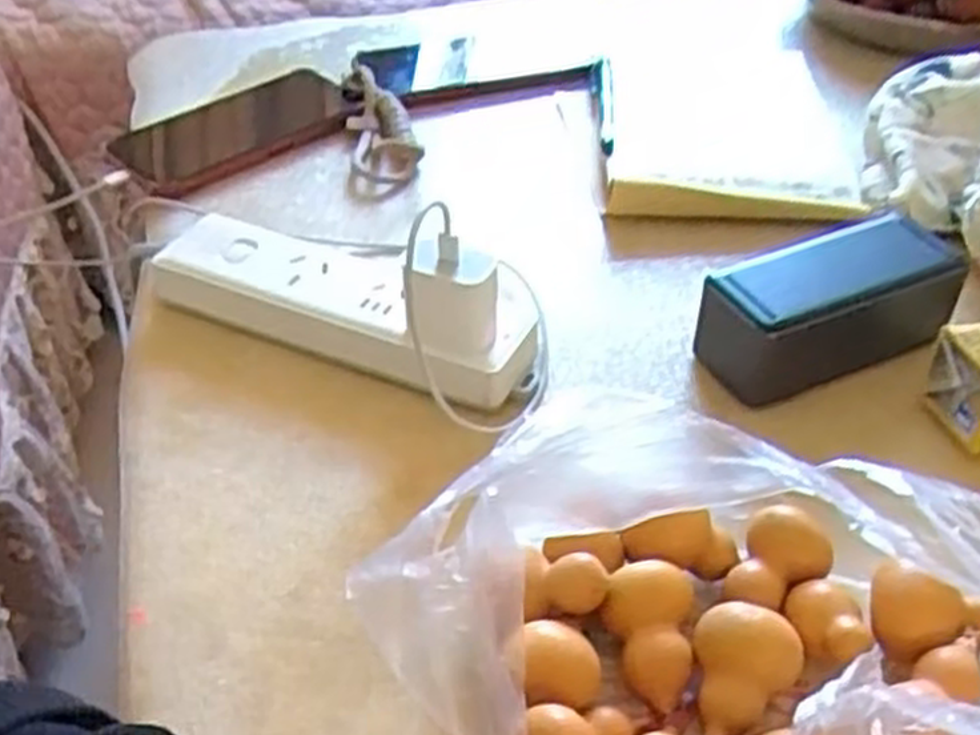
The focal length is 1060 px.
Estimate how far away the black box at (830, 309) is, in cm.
52.8
